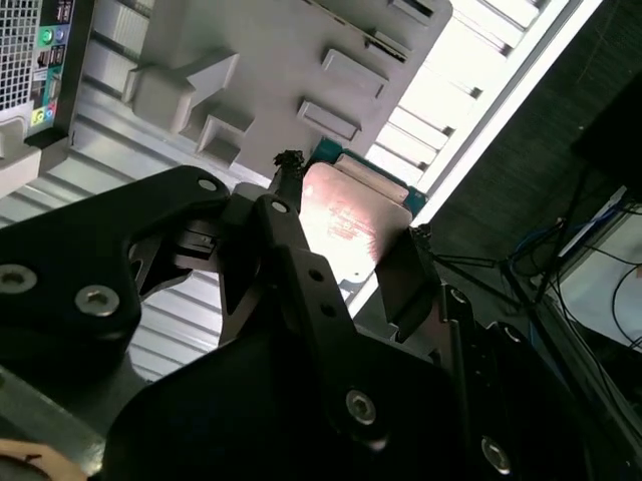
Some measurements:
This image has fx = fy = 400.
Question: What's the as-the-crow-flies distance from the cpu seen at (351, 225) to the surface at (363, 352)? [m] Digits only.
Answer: 0.077

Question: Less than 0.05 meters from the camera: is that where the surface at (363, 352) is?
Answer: no

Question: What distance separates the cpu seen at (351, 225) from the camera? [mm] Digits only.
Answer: 146

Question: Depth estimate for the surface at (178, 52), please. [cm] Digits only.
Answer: 34.2

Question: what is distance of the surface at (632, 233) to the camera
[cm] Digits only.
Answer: 117.7

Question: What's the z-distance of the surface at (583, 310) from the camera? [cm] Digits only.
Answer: 134.9

